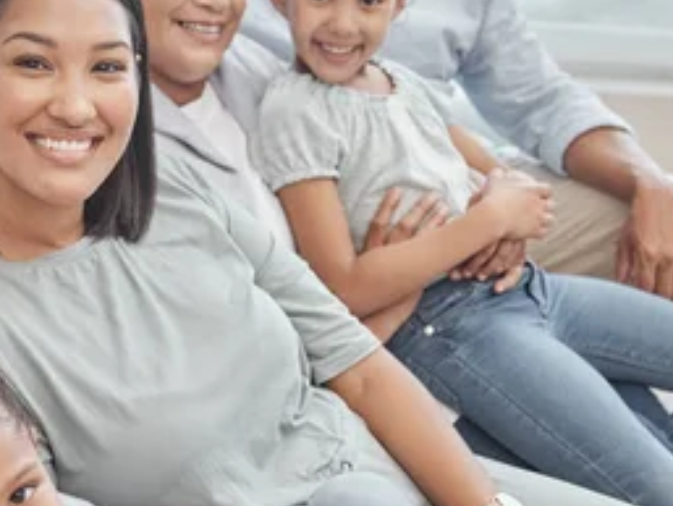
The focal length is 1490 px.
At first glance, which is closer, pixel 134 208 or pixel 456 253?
pixel 134 208

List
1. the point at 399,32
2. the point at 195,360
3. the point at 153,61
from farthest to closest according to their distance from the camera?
the point at 399,32, the point at 153,61, the point at 195,360

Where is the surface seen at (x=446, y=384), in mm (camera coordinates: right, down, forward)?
(139, 167, 1930)

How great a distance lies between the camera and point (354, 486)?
1.38 metres

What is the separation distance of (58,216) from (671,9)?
2452mm

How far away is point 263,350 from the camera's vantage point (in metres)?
1.56

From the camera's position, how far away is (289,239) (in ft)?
6.35

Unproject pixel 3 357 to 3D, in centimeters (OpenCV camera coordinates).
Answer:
(-31, 10, 137)

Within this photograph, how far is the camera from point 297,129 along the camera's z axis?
1923mm

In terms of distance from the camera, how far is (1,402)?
1.23 meters

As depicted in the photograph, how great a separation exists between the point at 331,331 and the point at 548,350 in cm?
35

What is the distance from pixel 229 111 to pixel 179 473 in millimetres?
700

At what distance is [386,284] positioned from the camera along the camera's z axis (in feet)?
6.18

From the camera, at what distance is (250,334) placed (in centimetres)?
155

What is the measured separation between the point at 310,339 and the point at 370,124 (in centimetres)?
41

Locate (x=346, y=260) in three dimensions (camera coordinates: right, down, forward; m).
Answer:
(0.01, 0.01, 1.89)

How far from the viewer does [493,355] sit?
191 cm

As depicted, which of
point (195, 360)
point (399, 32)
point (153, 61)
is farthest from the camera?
point (399, 32)

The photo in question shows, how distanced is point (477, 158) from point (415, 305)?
35 centimetres

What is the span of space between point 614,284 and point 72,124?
97 centimetres

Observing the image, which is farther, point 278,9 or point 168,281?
point 278,9

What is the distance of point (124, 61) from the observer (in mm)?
1480

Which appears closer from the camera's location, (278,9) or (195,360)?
(195,360)
